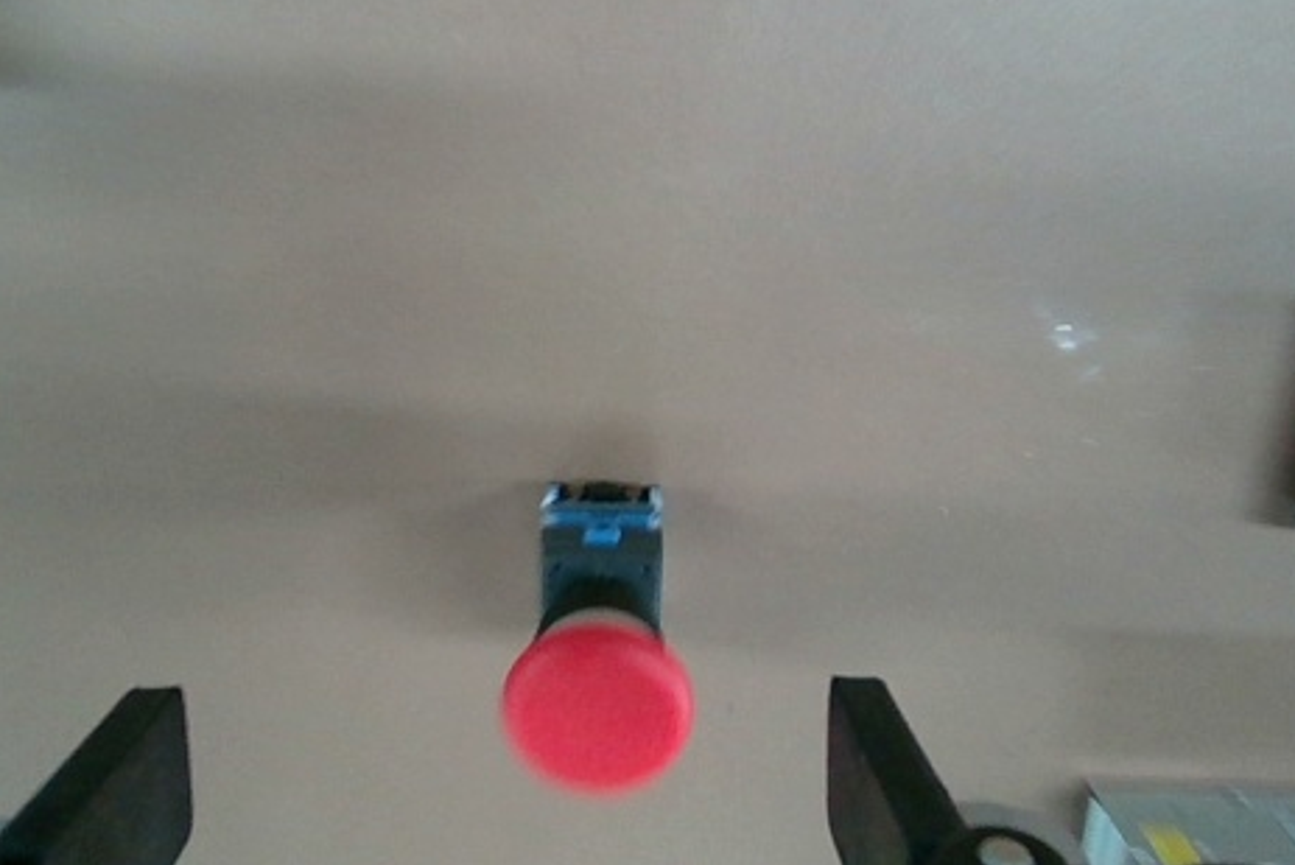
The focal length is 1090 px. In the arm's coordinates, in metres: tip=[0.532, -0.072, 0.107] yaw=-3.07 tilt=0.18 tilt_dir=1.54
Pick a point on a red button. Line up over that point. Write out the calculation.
Red button: pixel (599, 673)
Going straight down, the gripper lands at: (548, 417)
Offset right in the picture ≈ 0.012 m
Offset up in the picture ≈ -0.026 m
Picture right, in the arm's axes = (cos(yaw), sin(yaw)) = (cos(-3.07), sin(-3.07)) = (-0.997, -0.072)
Picture up, in the arm's axes = (-sin(yaw), cos(yaw)) = (0.072, -0.997)
Move = offset right · picture right + offset up · picture up = 0.012 · (-0.997, -0.072) + (-0.026) · (0.072, -0.997) = (-0.014, 0.025) m
Goal = tip + move = (0.532, -0.072) + (-0.014, 0.025) = (0.518, -0.047) m
Length of the move = √((-0.014)² + 0.025²) = 0.029 m
Lined up to begin with (within 0.02 m)? 0.029 ≥ 0.02, so no
